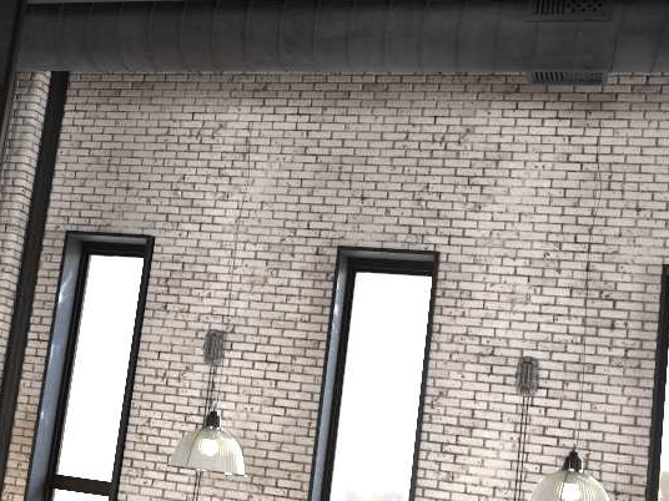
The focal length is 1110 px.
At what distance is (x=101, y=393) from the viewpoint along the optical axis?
936cm

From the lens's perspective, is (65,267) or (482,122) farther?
(65,267)

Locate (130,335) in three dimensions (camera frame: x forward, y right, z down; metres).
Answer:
(9.42, -1.76, 0.74)

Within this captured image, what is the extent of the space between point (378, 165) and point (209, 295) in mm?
1731

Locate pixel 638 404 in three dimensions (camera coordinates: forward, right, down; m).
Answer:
(8.02, 2.15, 1.10)

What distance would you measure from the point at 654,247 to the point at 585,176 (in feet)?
2.40

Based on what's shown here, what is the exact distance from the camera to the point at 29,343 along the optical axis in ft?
30.5

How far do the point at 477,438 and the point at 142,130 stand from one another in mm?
3849

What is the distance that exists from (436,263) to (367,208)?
2.42ft

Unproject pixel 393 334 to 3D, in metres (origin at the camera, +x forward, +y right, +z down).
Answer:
(8.87, 0.47, 0.67)

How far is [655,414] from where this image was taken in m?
7.91

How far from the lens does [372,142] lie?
29.4 feet

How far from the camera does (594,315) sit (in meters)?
8.23

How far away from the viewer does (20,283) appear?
9355mm

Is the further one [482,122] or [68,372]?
[68,372]

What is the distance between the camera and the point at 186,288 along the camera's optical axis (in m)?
9.06

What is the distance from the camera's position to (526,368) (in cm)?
814

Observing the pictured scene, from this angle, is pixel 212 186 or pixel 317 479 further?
pixel 212 186

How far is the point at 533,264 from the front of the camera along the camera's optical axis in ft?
27.6

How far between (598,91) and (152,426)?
14.3 feet

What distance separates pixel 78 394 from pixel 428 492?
3.20 meters
